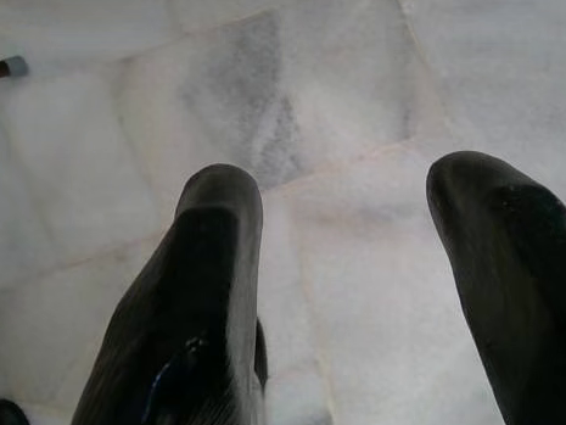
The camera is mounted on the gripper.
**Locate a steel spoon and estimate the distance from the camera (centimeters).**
No steel spoon in view.

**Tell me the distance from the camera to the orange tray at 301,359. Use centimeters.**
Not in the image.

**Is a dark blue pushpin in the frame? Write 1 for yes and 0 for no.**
0

